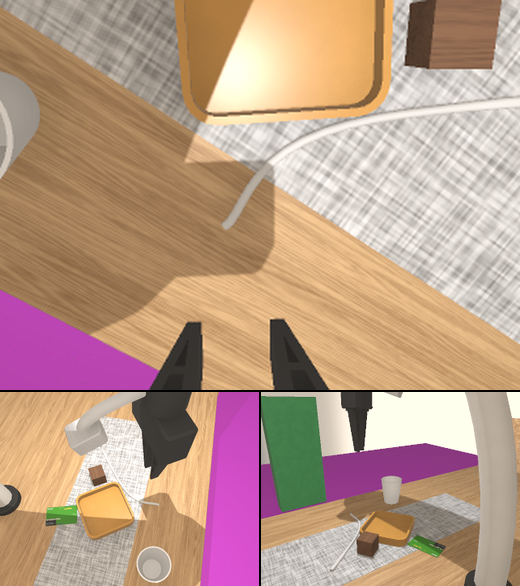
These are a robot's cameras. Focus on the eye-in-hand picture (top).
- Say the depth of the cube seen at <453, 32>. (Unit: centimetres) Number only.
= 31.4
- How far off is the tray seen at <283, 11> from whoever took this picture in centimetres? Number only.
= 33.5
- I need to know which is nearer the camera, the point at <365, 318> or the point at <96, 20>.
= point at <96, 20>
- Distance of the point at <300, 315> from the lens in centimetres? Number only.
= 40.4
